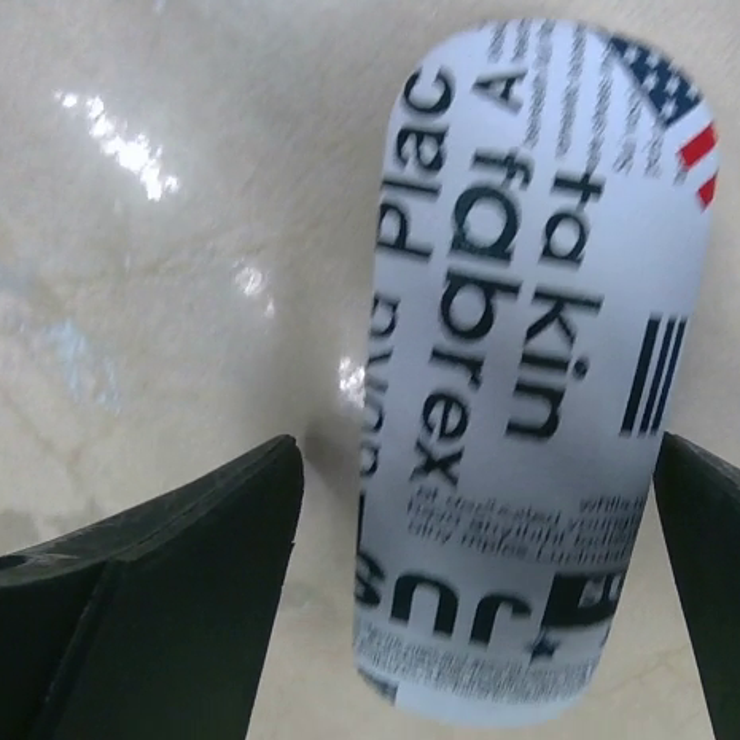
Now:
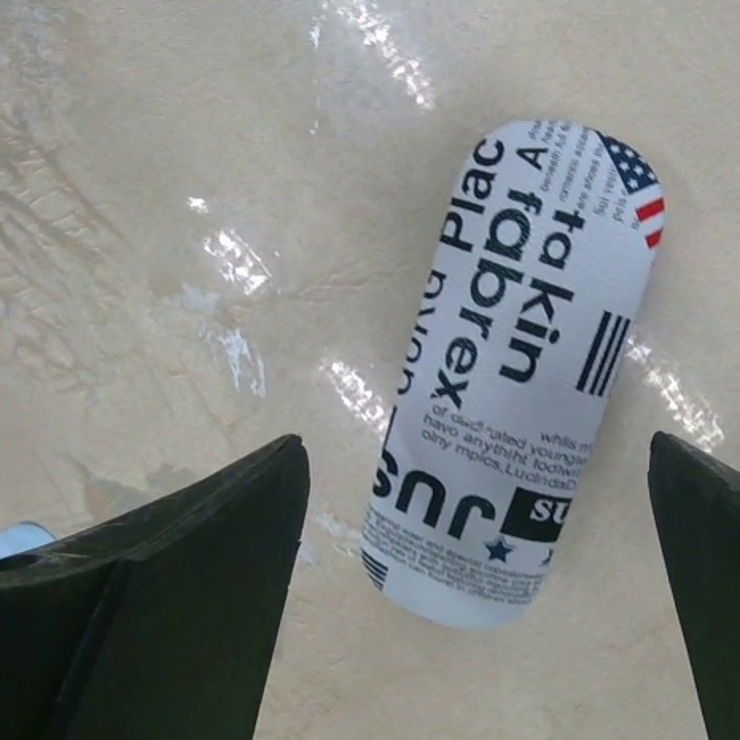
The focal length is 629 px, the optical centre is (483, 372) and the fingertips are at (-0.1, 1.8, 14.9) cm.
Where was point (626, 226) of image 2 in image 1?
[665, 184]
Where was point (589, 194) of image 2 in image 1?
[603, 142]
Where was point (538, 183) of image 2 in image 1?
[519, 136]
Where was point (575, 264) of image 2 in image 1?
[597, 256]
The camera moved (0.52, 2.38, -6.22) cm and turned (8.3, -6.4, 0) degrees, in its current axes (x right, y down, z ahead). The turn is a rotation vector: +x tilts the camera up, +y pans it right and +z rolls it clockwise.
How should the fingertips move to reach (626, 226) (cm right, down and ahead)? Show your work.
Same point in image 1: (665, 184)
Lens distortion: small
With the camera's turn undone = (665, 184) rotated by (-8.3, 6.4, 0) degrees = (737, 275)
Disparity in x = 737 - 626 = 111 px
Pixels from centre = 737 - 483 = 254 px
Depth = (focal length × move right - pixels from centre × move ahead) / disparity = (629 × 0.52 - 254 × (-6.22)) / 111 = (327.08 - (-1579.88)) / 111 = 1906.96 / 111 = 17.2 cm
Right of the camera = (x - centre x) × depth / focal length = (626 - 483) × 17.2 / 629 = 3.9 cm
Down from the camera = (y - centre y) × depth / focal length = (226 - 372) × 17.2 / 629 = -4.0 cm
From the fingertips = (right, down, depth) - fingertips = (3.9, -4.0, 17.2) - (-0.1, 1.8, 14.9) = (4.0, -5.8, 2.3) cm
If I closed now, would that point be between the fingertips? no
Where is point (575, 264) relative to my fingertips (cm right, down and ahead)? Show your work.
Same point in image 1: (597, 256)
Lens distortion: small
With the camera's turn undone = (597, 256) rotated by (-8.3, 6.4, 0) degrees = (669, 347)
Disparity in x = 669 - 575 = 94 px
Pixels from centre = 669 - 483 = 186 px
Depth = (focal length × move right - pixels from centre × move ahead) / disparity = (629 × 0.52 - 186 × (-6.22)) / 94 = (327.08 - (-1156.92)) / 94 = 1484 / 94 = 15.8 cm
Right of the camera = (x - centre x) × depth / focal length = (575 - 483) × 15.8 / 629 = 2.3 cm
Down from the camera = (y - centre y) × depth / focal length = (264 - 372) × 15.8 / 629 = -2.7 cm
From the fingertips = (right, down, depth) - fingertips = (2.3, -2.7, 15.8) - (-0.1, 1.8, 14.9) = (2.4, -4.5, 0.9) cm
If I closed now, would that point be between the fingertips? no
